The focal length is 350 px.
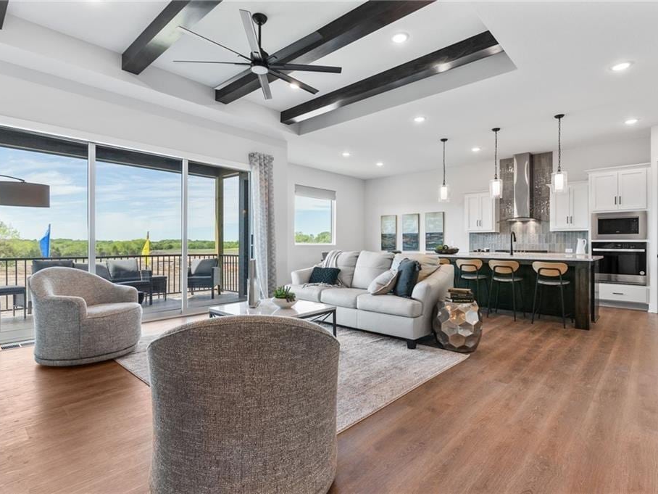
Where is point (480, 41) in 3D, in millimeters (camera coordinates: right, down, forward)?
(1458, -1974, 3332)

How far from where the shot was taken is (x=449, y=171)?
813cm

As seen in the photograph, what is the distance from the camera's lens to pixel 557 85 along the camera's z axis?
382 centimetres

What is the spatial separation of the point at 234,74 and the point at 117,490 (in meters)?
4.27

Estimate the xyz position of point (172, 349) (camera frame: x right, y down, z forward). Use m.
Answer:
(-0.52, 0.34, 1.18)

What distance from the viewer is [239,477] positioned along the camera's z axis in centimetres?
124

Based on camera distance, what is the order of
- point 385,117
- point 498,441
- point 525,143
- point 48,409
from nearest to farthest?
point 498,441 → point 48,409 → point 385,117 → point 525,143

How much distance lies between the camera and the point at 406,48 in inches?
142

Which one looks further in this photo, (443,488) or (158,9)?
(158,9)

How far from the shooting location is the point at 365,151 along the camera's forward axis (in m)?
6.80

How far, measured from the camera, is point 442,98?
4.22 meters

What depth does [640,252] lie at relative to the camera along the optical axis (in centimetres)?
542

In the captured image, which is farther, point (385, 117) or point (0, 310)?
point (385, 117)

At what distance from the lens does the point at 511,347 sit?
11.9ft

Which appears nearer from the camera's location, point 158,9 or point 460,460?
point 460,460

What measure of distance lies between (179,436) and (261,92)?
4585 millimetres

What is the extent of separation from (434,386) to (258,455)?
181cm

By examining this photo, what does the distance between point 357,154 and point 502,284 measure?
362 cm

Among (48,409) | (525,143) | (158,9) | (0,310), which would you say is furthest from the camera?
(525,143)

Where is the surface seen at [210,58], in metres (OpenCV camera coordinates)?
(-1.34, -2.14, 4.01)

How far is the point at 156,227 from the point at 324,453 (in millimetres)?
4369

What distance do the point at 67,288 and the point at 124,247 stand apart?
1.30m

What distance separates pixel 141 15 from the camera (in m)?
3.26
